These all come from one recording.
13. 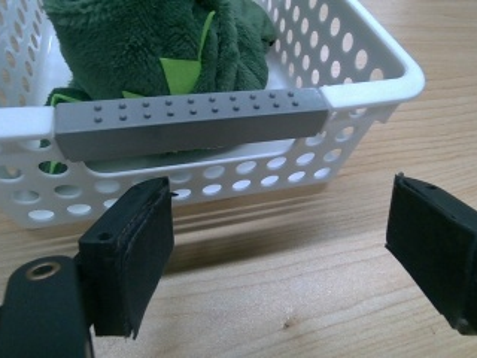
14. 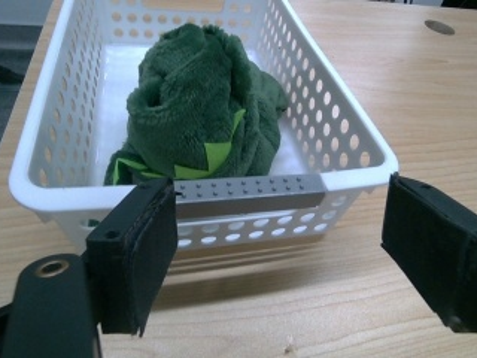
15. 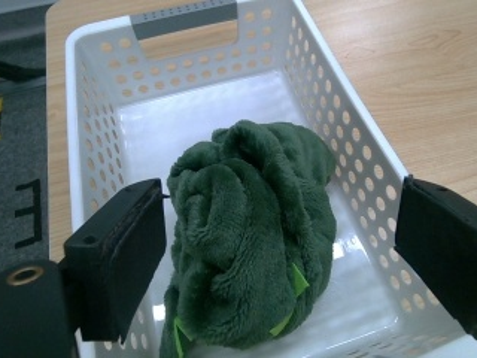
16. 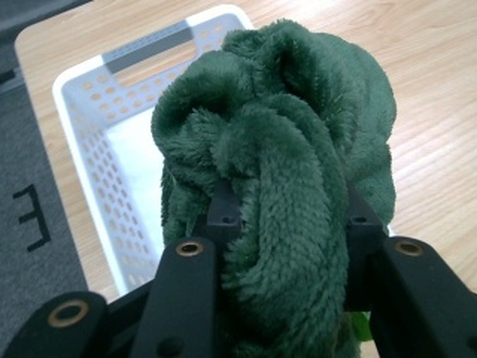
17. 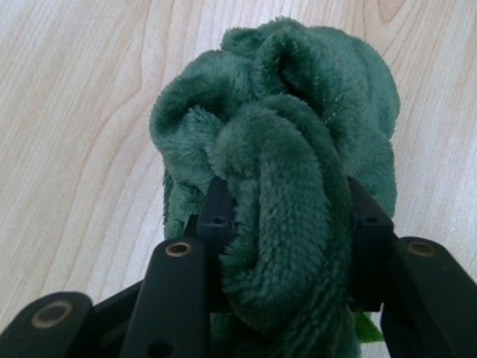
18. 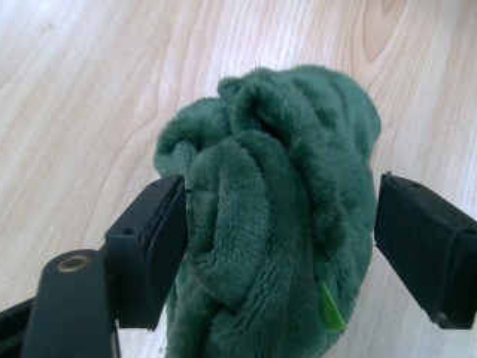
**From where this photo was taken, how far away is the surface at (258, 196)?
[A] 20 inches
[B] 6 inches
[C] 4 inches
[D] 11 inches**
[C]

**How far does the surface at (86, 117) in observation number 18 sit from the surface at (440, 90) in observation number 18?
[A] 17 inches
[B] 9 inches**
[B]

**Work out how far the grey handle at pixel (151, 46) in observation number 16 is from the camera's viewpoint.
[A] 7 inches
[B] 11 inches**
[B]

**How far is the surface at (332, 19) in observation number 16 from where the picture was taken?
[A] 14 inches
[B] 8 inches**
[A]

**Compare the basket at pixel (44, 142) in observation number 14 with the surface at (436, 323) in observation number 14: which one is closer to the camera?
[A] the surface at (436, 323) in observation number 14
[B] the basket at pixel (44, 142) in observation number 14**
[B]

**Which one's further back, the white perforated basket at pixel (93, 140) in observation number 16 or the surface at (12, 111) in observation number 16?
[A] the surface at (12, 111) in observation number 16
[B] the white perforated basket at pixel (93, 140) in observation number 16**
[A]

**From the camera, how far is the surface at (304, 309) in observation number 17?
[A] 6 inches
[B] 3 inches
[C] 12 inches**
[B]

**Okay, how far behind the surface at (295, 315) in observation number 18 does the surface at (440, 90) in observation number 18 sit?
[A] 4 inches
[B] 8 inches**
[A]

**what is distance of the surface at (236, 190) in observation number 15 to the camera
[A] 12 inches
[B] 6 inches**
[B]

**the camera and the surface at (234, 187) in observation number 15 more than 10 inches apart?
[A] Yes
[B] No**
[B]

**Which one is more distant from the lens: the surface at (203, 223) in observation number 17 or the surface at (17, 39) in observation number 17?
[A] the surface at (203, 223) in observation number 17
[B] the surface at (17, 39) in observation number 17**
[B]

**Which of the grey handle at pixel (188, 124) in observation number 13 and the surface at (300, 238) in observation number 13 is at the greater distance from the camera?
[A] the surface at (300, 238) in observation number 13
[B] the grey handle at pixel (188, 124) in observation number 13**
[A]

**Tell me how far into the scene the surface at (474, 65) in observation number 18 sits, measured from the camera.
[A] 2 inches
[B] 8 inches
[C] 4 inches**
[B]

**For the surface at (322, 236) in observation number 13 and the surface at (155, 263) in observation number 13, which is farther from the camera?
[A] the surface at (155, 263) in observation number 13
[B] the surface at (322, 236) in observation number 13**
[B]

